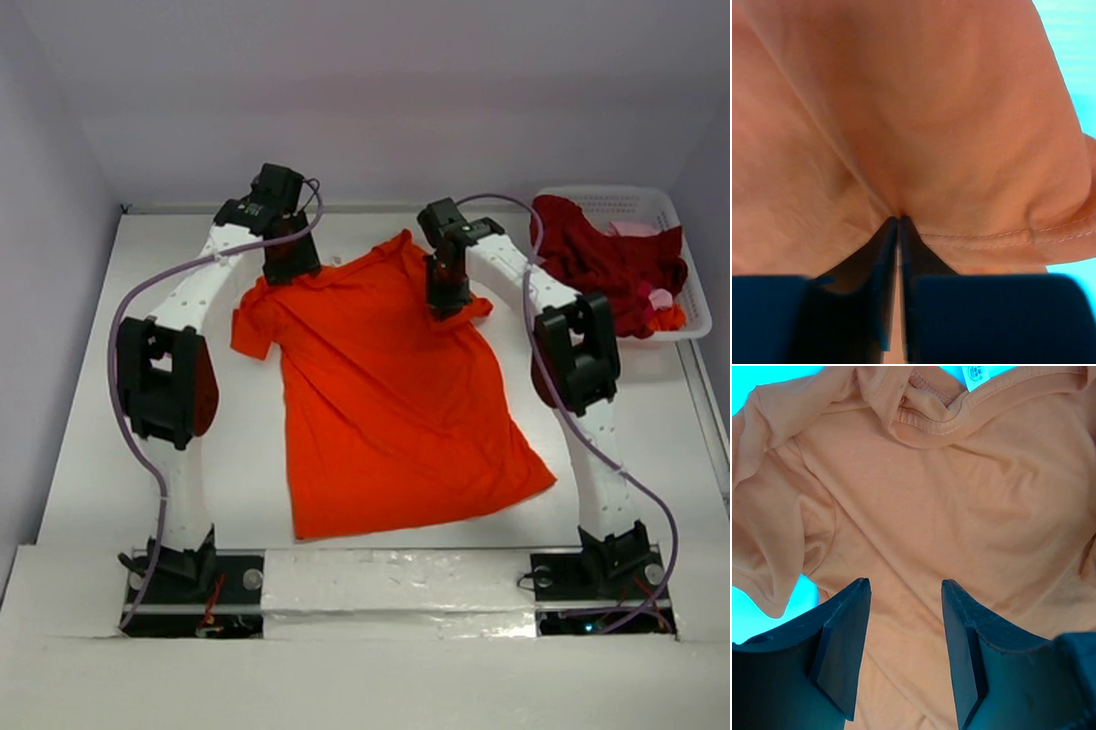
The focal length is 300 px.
From the lens, the spot at (1067,211) is about 12.5 centimeters away.
In this image, the depth of the spot at (832,152) is roughly 14.9 centimeters.
Looking through the camera, the sleeve hem at (1074,231) is about 12.3 centimeters away.
Comparing the spot at (1050,187) with the spot at (959,265), the object at greater depth is the spot at (959,265).
Of the spot at (965,236) and the spot at (799,73), the lower depth value goes to the spot at (799,73).
